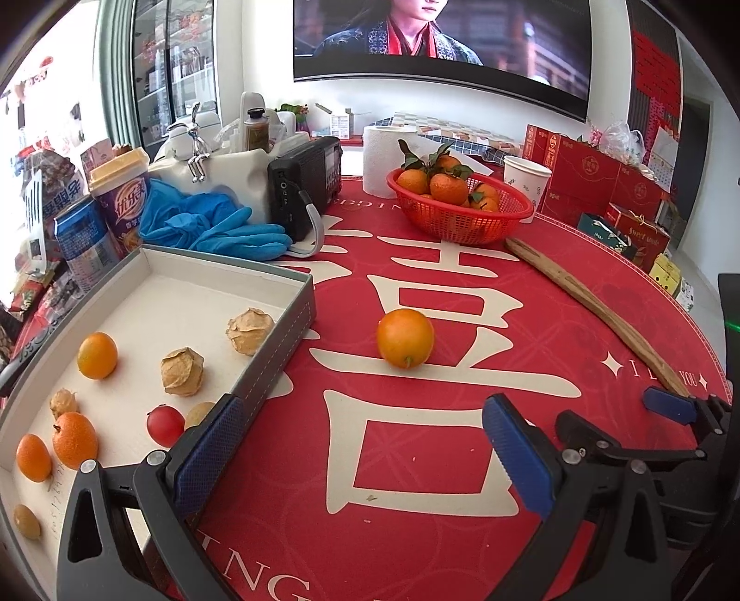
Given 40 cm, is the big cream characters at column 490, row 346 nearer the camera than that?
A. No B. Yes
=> B
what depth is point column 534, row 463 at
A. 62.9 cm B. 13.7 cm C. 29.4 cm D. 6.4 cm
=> D
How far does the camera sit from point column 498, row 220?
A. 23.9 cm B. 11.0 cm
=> A
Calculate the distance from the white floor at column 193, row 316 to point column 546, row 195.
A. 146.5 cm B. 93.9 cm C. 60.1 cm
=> A
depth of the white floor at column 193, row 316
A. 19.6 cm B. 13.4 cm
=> A
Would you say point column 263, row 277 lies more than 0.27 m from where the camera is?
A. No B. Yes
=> A
